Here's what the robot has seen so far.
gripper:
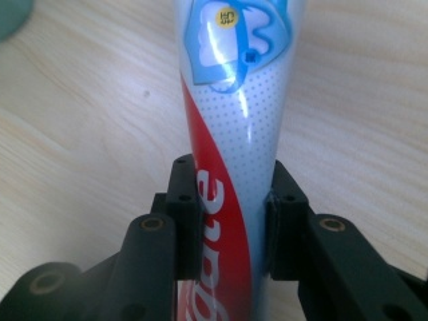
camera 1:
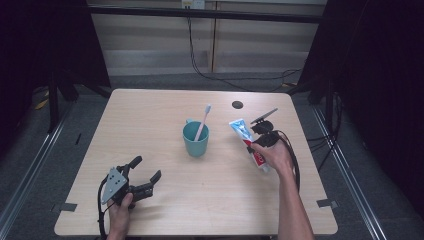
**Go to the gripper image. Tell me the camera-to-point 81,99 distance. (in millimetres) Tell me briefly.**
Somewhere near 161 millimeters.

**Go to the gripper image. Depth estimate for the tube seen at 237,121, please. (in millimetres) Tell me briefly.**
Somewhere near 65 millimeters.

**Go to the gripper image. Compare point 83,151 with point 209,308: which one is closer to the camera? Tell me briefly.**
Point 209,308, by the look of it.

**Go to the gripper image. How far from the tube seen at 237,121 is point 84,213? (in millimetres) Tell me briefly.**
Best guess: 124 millimeters.

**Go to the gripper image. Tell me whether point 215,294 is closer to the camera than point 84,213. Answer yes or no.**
Yes.

